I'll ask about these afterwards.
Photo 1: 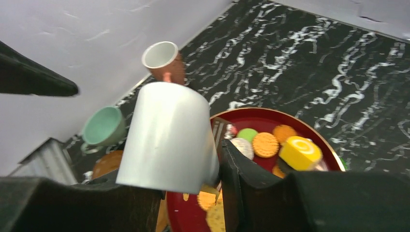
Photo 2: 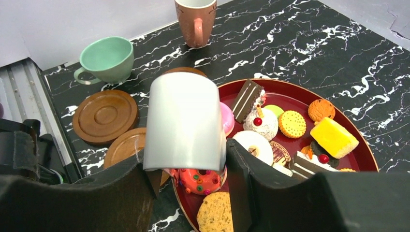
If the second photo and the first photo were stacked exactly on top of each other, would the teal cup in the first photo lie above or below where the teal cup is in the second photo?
below
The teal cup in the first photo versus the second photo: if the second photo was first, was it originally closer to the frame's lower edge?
no
